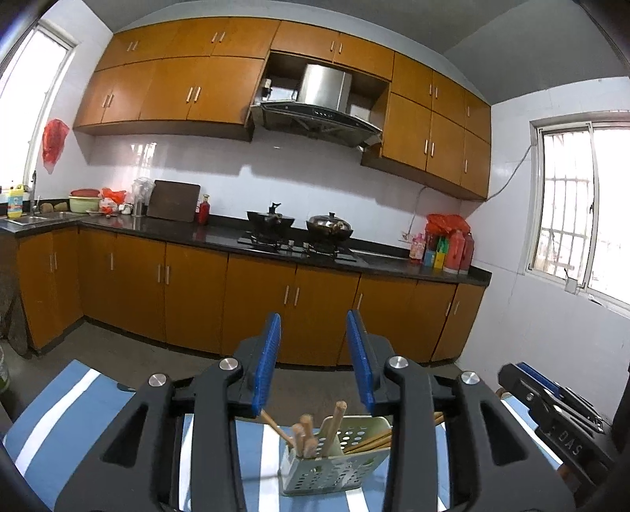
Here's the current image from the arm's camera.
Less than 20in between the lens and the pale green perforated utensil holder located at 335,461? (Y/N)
Y
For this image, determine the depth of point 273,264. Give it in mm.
1333mm
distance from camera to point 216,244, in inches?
49.6in
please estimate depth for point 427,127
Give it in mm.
1528mm
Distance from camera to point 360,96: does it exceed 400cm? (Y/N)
N
